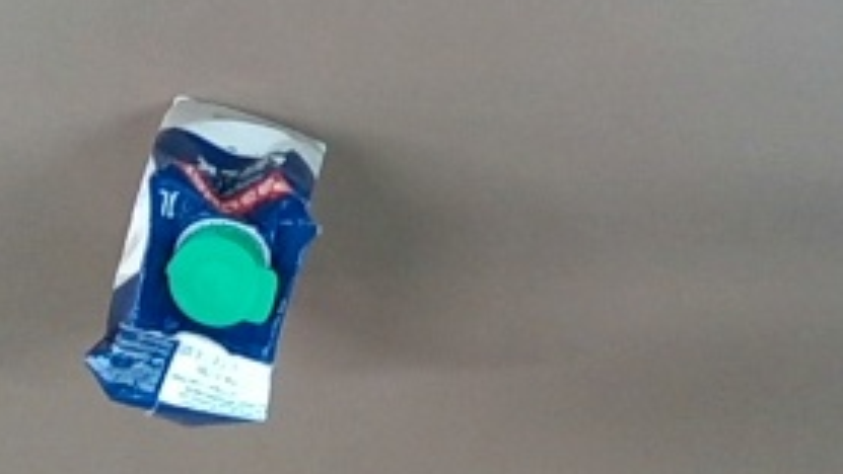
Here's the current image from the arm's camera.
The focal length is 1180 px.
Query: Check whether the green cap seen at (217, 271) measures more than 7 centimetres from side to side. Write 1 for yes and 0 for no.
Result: 0
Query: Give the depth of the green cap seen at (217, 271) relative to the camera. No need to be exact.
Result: It's 15 inches away.
